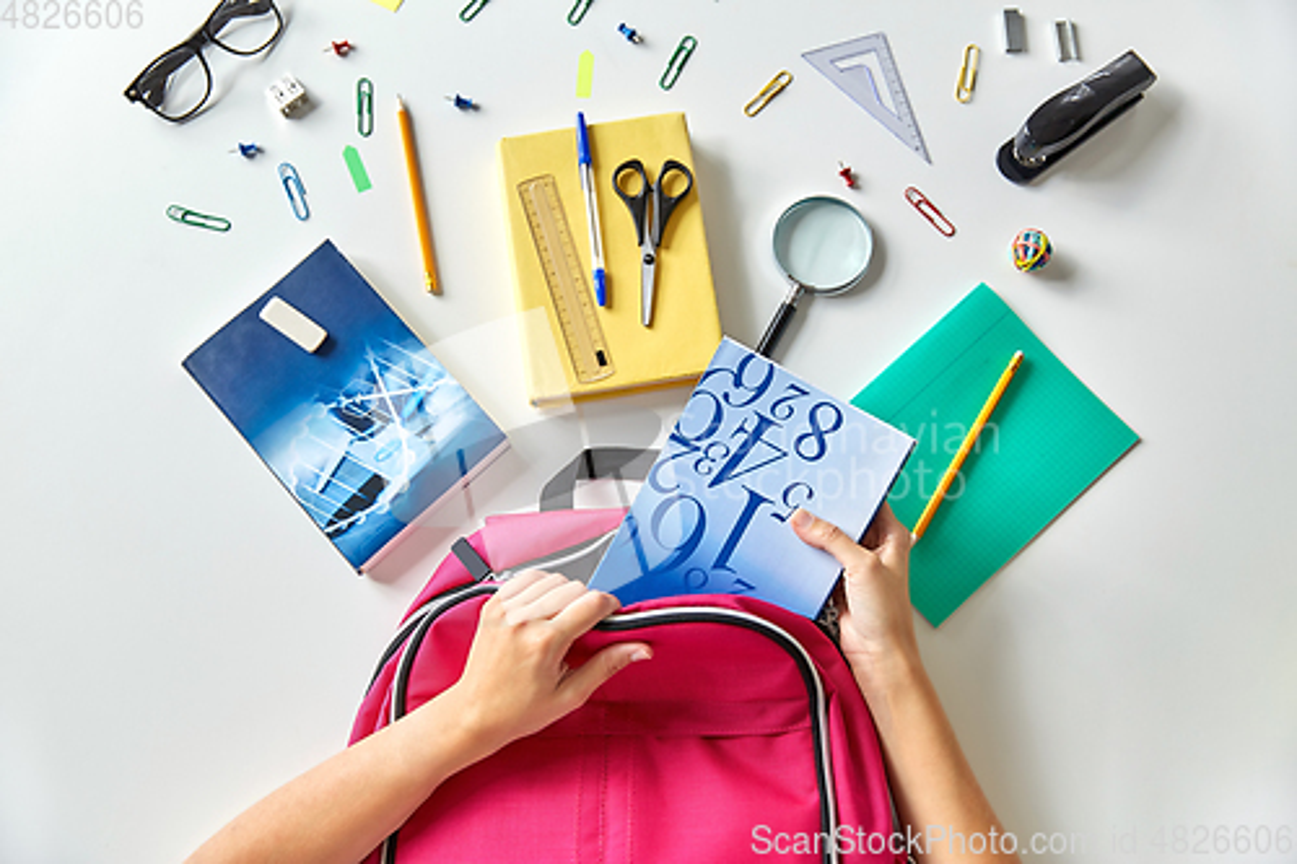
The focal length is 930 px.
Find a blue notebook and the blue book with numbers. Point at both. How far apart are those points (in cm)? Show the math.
Blue notebook: pixel (346, 408), depth ≈ 69.4 cm
Blue book with numbers: pixel (750, 489), depth ≈ 63.7 cm
Difference in the image plane ≈ 30.2 cm
Depth difference = 69.4 - 63.7 = 5.7 cm
Total distance = √(difference in the image plane² + depth difference²) = √(30.2² + 5.7²) = 30.7 cm
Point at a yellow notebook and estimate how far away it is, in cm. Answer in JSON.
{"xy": [621, 312], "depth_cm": 69.2}
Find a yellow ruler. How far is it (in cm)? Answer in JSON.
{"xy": [566, 278], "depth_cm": 69.5}
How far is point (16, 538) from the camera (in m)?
0.710
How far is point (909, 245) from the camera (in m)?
0.715
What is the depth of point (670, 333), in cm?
68.9
